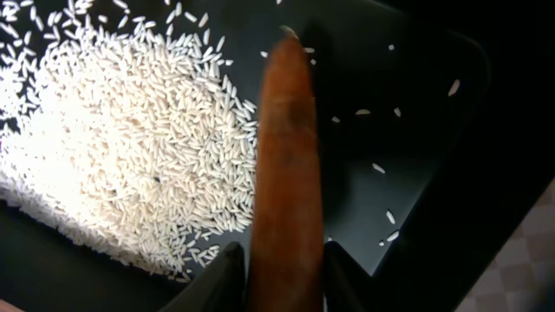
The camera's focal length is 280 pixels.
The point at 499,270 appears at a camera distance of 12.4 cm.
In this image, the depth of the point at 75,187 is roughly 15.3 cm.
Measured from the camera, the point at 136,113 is 13.7 cm away.
From where the picture was taken, the point at 139,42 is about 13.0 cm away.
The depth of the point at 250,196 is 13.7 cm.
Measured from the camera, the point at 283,120 is 9.4 cm away.
Measured in 3D, the distance from the point at 136,113 to the point at 139,42 is 3.3 cm.
The distance of the point at 75,187 from the point at 283,120 is about 13.2 cm.
